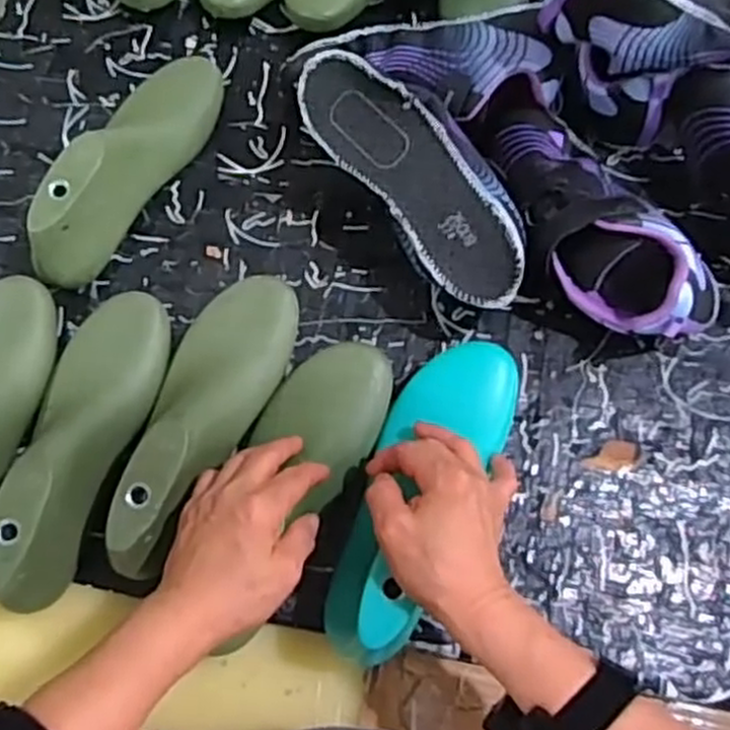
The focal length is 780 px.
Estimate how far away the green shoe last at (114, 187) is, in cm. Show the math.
Opposite edges: (210, 60), (35, 274)
Actual size ≈ 22.8 cm
Size in the image = sqrt((210 - 35)^2 + (274 - 60)^2) = 276 px
Distance = focal length * actual size / size in the image = 780 * 22.8 / 276 = 64.4 cm
